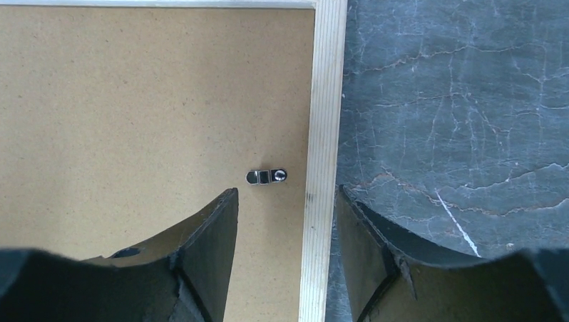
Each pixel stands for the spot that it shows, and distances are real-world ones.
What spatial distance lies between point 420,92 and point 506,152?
59 mm

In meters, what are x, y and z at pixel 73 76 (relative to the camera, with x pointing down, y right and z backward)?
(-0.048, -0.121, -0.176)

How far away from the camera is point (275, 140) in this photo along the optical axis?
0.17 meters

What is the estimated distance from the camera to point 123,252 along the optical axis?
7.5 centimetres

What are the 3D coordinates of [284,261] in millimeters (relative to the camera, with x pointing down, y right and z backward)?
(60, 0, -184)

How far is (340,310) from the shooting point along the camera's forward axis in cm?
19.4

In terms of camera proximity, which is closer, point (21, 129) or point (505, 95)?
point (505, 95)

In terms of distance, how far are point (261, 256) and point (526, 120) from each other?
0.17m

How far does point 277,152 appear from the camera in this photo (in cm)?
17.2

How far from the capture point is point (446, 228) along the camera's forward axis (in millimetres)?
178

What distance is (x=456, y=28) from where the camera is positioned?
0.16 meters

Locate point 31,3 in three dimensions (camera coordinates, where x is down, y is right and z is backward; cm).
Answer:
(-8.6, -13.9, -17.0)

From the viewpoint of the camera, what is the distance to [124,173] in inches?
7.25

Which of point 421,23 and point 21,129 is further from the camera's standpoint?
point 21,129

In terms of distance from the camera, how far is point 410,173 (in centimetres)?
17.4

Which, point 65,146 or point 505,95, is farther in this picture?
point 65,146

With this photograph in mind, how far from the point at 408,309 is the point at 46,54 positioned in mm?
216

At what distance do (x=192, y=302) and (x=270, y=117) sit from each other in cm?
11.0

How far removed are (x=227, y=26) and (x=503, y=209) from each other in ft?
0.61

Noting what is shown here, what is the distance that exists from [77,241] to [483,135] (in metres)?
0.25

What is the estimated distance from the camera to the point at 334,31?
0.16 m
